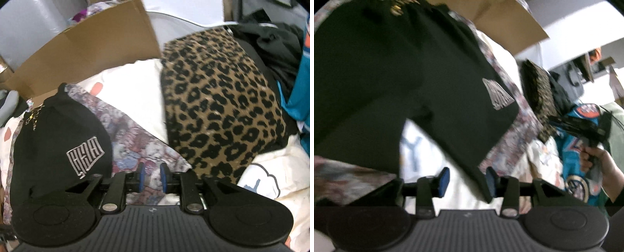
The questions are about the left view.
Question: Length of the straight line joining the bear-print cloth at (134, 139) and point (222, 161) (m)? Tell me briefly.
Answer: A straight line from the bear-print cloth at (134, 139) to point (222, 161) would be 0.157 m long.

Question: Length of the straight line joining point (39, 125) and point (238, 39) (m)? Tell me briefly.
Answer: A straight line from point (39, 125) to point (238, 39) would be 0.680 m long.

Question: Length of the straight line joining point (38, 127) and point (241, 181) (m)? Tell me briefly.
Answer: A straight line from point (38, 127) to point (241, 181) would be 0.584 m long.

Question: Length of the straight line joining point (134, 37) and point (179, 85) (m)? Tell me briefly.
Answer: A straight line from point (134, 37) to point (179, 85) would be 0.219 m long.

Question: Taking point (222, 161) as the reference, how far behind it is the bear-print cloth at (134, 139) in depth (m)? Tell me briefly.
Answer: The depth of the bear-print cloth at (134, 139) exceeds that of point (222, 161) by 0.072 m.

